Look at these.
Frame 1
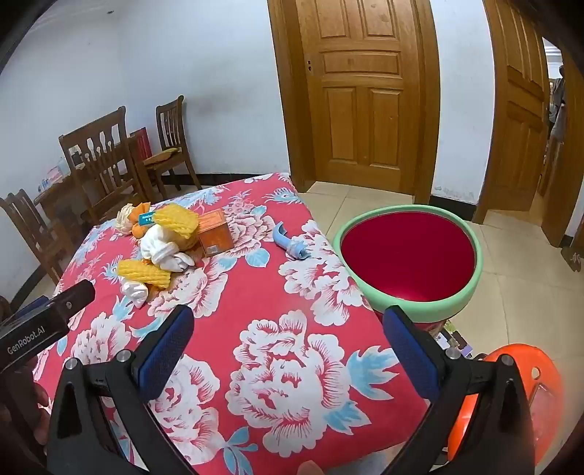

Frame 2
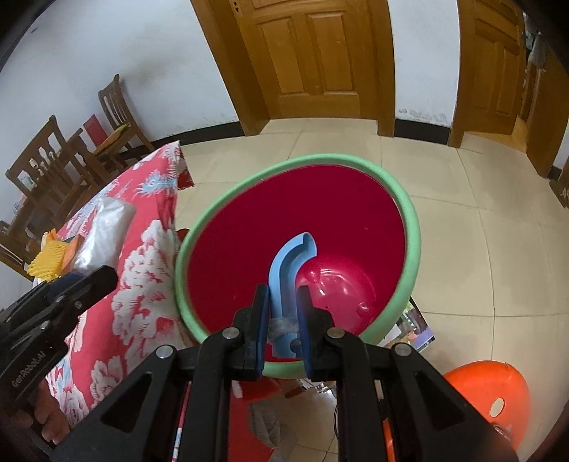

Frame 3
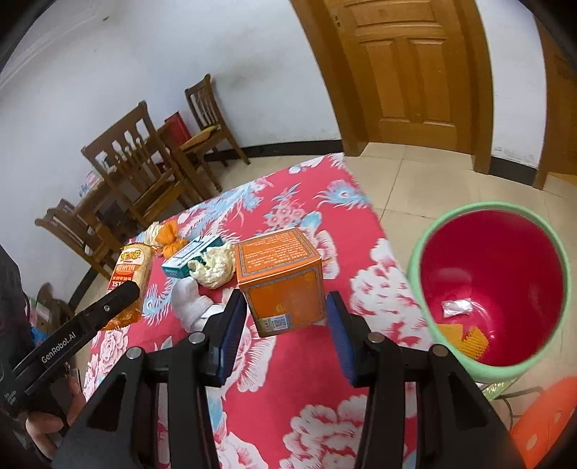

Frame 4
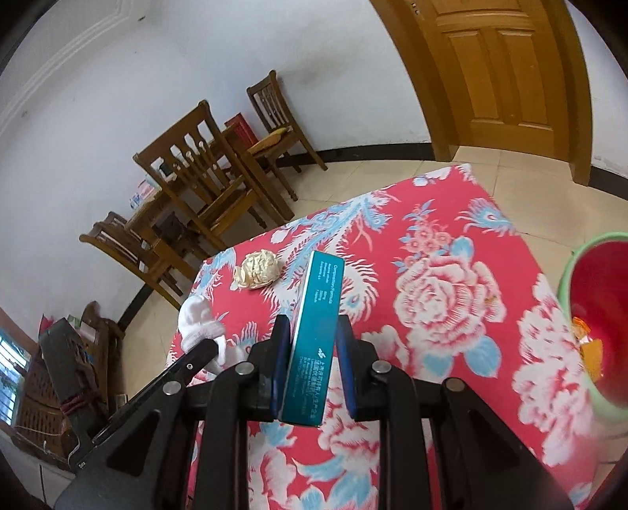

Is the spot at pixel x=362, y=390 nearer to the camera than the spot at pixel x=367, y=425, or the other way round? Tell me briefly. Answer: The spot at pixel x=362, y=390 is in front.
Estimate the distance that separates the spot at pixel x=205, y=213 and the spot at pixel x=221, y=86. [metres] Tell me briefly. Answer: Straight line: 1.69 m.
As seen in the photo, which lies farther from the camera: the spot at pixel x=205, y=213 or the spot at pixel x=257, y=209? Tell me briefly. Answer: The spot at pixel x=257, y=209 is the farther one.
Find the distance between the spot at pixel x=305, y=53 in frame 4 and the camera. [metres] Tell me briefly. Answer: About 1.17 m.
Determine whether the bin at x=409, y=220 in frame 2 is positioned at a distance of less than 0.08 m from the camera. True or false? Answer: False
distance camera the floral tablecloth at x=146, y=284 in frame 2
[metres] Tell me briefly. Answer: 0.18 m.
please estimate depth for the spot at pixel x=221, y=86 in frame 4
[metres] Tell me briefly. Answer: That's 1.84 m.
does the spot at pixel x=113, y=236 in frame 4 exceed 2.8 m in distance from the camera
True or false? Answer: False
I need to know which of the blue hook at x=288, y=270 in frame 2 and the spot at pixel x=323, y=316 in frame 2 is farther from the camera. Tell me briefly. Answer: It would be the blue hook at x=288, y=270 in frame 2.
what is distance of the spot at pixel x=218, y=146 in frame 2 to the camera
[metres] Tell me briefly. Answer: The depth is 1.45 m.
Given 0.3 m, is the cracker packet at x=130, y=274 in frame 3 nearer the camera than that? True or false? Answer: True
